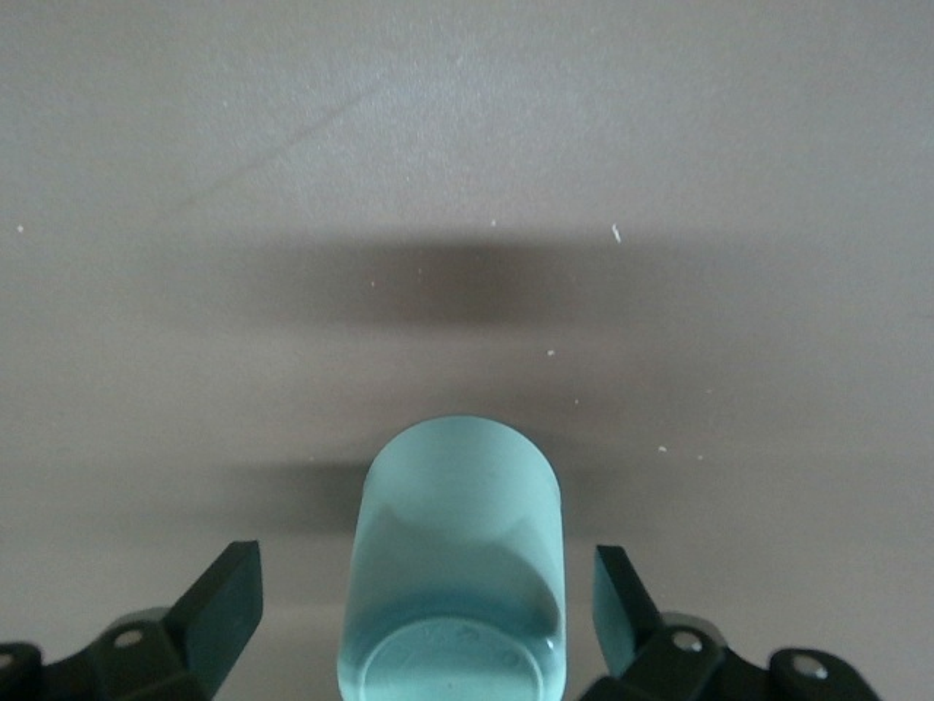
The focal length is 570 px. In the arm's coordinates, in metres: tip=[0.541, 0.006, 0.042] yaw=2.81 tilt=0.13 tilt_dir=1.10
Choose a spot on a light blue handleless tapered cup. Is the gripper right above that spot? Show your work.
Light blue handleless tapered cup: pixel (456, 599)
Where the gripper would land: (433, 558)
Offset right in the picture ≈ 0.008 m
Offset up in the picture ≈ 0.013 m (measured in the arm's xy plane; from this camera angle, the point appears below the landing spot)
Picture right, in the arm's axes = (cos(yaw), sin(yaw)) = (cos(2.81), sin(2.81)) = (-0.946, 0.326)
Picture up, in the arm's axes = (-sin(yaw), cos(yaw)) = (-0.326, -0.946)
Move = offset right · picture right + offset up · picture up = 0.008 · (-0.946, 0.326) + 0.013 · (-0.326, -0.946) = (-0.012, -0.010) m
Goal = tip + move = (0.541, 0.006) + (-0.012, -0.010) = (0.529, -0.004) m
Distance to move = √((-0.012)² + (-0.010)²) = 0.016 m
Lined up (within 0.02 m)? 0.016 < 0.02, so yes
